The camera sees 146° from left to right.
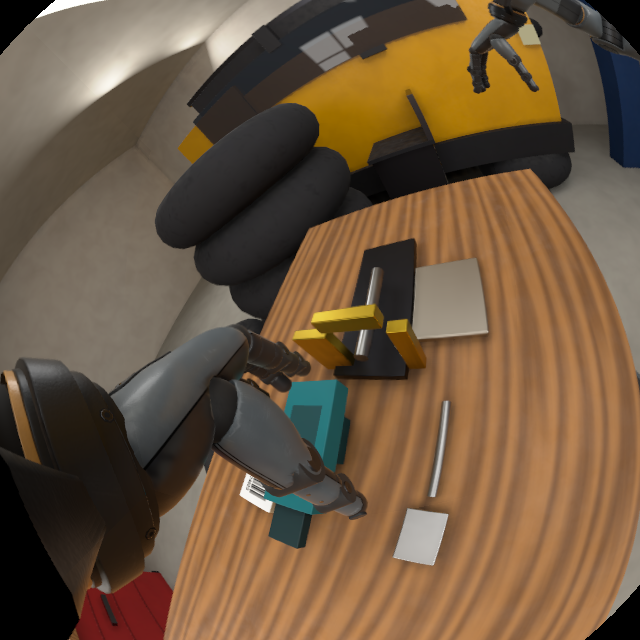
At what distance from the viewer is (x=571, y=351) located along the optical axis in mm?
239

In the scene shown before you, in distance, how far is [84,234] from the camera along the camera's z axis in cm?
280.5

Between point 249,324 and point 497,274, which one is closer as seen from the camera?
point 497,274

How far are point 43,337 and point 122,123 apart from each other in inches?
143.40

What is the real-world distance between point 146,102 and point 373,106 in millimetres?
3883

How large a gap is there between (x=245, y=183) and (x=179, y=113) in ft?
13.893

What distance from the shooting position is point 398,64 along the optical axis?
102.8 cm

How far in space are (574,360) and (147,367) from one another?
467 millimetres

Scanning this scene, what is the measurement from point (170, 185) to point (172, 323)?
301.8cm

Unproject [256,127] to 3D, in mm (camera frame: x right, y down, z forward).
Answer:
(-263, -796, 798)

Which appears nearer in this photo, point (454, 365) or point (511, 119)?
point (454, 365)

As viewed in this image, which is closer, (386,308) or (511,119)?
(386,308)

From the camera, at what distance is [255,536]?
0.344 meters

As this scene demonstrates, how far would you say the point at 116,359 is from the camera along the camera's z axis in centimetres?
326.6

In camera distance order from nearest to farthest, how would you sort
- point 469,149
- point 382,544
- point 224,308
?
point 382,544
point 469,149
point 224,308

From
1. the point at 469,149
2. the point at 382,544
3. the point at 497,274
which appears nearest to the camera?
the point at 382,544

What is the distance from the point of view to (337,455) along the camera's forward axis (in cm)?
32.7

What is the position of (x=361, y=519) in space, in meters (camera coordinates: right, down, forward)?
(0.062, 0.299, 0.288)

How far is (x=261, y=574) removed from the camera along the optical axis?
28.2cm

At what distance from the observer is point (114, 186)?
3.184m

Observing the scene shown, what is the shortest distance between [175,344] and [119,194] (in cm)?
321.9

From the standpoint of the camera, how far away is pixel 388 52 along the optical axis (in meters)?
0.964

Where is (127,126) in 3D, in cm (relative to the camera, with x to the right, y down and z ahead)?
(-330.7, -332.5, 244.5)
